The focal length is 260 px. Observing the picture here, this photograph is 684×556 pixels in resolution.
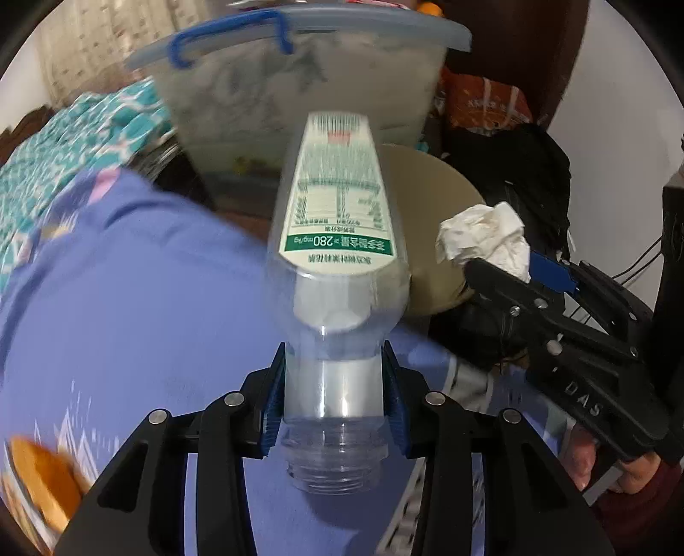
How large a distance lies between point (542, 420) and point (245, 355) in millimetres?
214

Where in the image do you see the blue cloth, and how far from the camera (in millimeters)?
[128, 300], 173 millimeters

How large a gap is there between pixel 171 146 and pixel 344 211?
0.483m

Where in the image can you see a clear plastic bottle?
(336, 257)

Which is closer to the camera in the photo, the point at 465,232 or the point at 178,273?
the point at 465,232

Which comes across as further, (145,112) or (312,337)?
(145,112)

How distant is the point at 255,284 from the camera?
17.5 centimetres

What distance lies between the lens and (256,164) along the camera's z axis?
1.170 ft

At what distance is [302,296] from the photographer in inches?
3.48

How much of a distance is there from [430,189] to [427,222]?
0.044 meters

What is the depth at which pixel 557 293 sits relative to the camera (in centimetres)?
9.1

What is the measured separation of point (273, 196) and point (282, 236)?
369 mm

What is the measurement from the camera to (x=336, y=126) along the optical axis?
11.9 cm

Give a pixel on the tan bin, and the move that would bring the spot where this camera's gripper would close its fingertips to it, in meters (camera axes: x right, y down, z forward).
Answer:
(436, 205), offset (0.125, -0.135, 0.166)

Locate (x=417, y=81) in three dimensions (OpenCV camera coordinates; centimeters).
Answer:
(8.6, -21.5, 20.2)

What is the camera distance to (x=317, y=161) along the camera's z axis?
4.17 inches

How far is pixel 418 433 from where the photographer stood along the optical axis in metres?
0.065

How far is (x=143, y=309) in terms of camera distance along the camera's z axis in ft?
0.555

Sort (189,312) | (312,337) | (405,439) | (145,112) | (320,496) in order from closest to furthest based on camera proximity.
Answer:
(405,439), (312,337), (320,496), (189,312), (145,112)

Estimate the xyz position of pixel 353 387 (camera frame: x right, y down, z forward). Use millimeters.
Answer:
(6, 34, 83)
